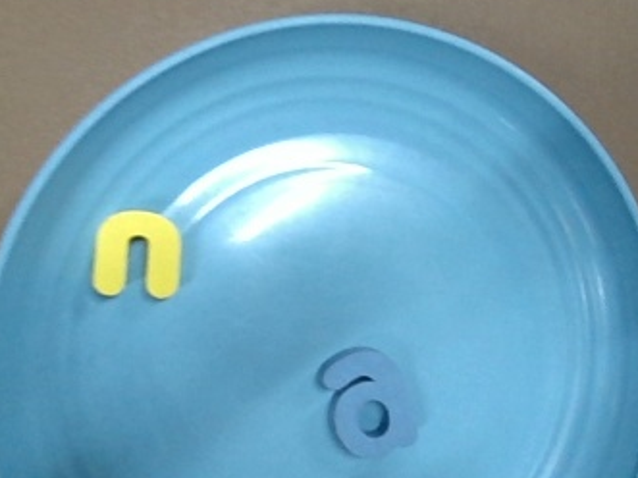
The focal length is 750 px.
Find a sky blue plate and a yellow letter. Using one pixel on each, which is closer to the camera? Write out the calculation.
Sky blue plate: pixel (405, 345), depth: about 23.2 cm
Yellow letter: pixel (124, 228), depth: about 20.7 cm
Compare the depths: 20.7 < 23.2
Answer: yellow letter
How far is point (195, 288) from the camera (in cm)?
22.0
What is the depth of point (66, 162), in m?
0.19
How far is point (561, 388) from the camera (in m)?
0.24
